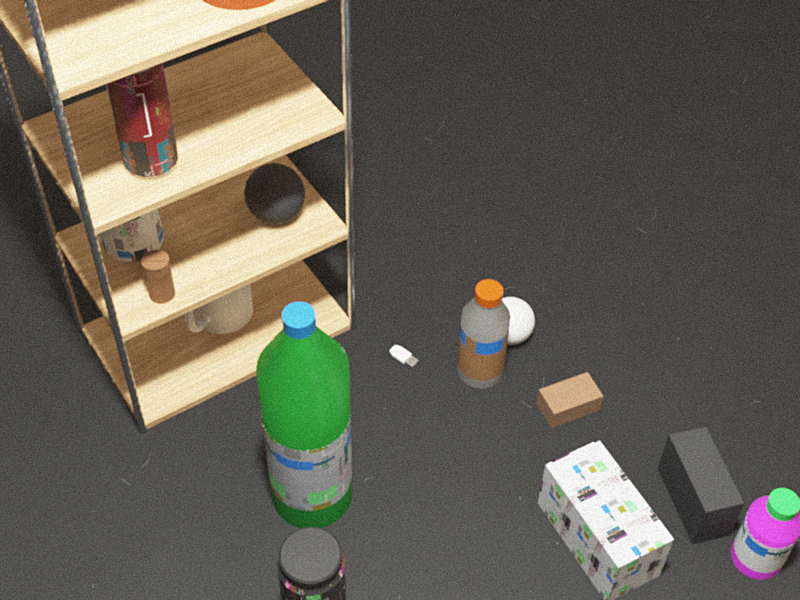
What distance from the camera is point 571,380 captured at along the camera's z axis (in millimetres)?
1388

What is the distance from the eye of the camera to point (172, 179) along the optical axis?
1.157m

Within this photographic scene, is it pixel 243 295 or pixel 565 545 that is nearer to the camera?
pixel 565 545

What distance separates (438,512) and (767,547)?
34.2 cm

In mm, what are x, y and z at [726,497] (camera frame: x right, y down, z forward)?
(337, 204, 1247)

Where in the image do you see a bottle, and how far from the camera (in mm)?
(767, 534), 1205 mm

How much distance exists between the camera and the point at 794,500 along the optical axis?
47.09 inches

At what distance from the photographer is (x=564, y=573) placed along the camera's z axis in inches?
49.83

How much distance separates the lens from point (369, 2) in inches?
74.15

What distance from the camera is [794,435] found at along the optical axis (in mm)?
1381

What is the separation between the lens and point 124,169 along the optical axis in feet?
3.819

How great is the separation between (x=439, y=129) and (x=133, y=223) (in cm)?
57.8

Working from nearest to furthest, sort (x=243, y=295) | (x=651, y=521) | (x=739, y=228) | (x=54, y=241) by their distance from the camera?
(x=651, y=521), (x=54, y=241), (x=243, y=295), (x=739, y=228)

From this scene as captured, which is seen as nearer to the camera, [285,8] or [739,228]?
[285,8]

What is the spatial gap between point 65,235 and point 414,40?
2.326ft

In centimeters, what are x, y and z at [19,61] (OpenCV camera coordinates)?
(-56.0, -35.1, 177.9)

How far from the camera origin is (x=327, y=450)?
3.888 ft

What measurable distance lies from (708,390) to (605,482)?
9.64 inches
